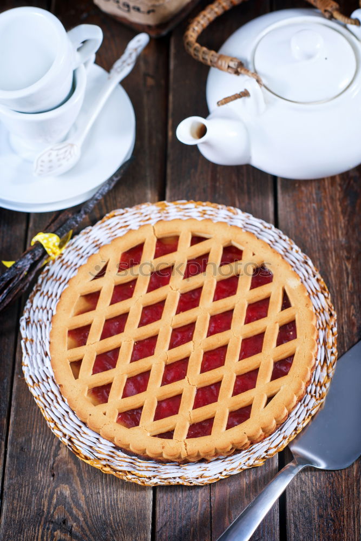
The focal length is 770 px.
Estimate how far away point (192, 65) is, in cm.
79.3
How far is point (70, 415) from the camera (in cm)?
66.4
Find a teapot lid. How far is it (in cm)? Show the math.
Pixel: (304, 61)
Opposite edges: (254, 55), (355, 68)
Apparent size = sqrt((355 - 254)**2 + (68 - 55)**2) = 102 px
Physical size ~ 8.8 cm
Distance from the camera = focal length * physical size / apparent size = 770 * 8.8 / 102 = 66.4 cm
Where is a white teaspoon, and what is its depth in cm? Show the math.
Pixel: (74, 143)
Opposite edges: (45, 175), (146, 33)
Apparent size = sqrt((146 - 45)**2 + (175 - 33)**2) = 174 px
Physical size ~ 16.1 cm
Distance from the camera = focal length * physical size / apparent size = 770 * 16.1 / 174 = 71.2 cm
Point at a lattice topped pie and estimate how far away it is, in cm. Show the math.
Pixel: (184, 340)
Opposite edges: (52, 355), (314, 327)
Apparent size = sqrt((314 - 52)**2 + (355 - 327)**2) = 263 px
Physical size ~ 22.9 cm
Distance from the camera = focal length * physical size / apparent size = 770 * 22.9 / 263 = 67.0 cm
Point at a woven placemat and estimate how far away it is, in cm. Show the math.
Pixel: (104, 448)
Opposite edges: (24, 359), (336, 333)
Apparent size = sqrt((336 - 24)**2 + (359 - 333)**2) = 313 px
Physical size ~ 27.9 cm
Distance from the camera = focal length * physical size / apparent size = 770 * 27.9 / 313 = 68.6 cm
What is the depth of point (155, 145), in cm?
77.9
